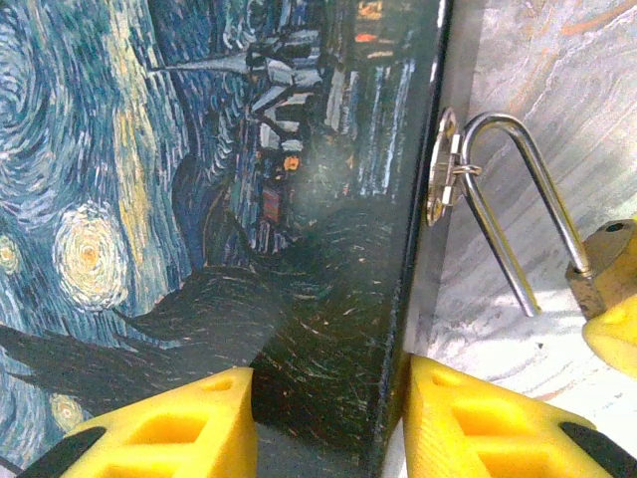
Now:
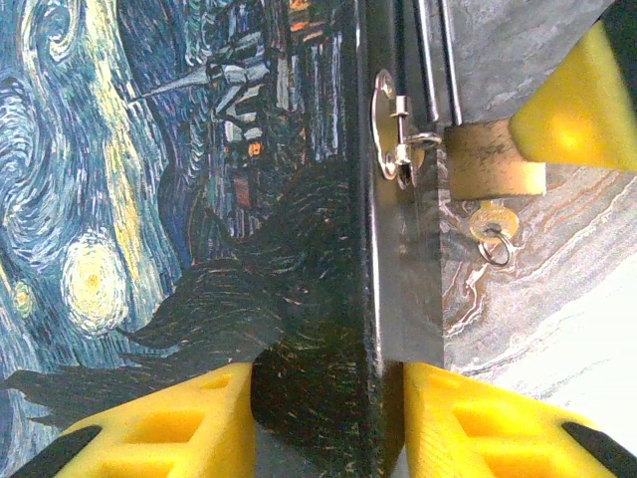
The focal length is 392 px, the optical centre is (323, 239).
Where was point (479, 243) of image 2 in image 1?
hidden
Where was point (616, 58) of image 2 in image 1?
out of view
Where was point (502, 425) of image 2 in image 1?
on the gripper
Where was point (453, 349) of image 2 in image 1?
hidden
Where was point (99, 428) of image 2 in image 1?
on the gripper
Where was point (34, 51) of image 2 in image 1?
out of view
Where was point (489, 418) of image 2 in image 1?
on the gripper
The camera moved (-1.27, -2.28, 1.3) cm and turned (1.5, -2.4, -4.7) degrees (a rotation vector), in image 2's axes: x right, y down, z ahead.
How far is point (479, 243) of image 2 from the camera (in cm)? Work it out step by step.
In image 1: hidden, so can't triangulate
Estimated depth ≈ 13.9 cm
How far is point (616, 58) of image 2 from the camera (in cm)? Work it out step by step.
In image 1: out of view, so can't triangulate
Estimated depth ≈ 7.4 cm
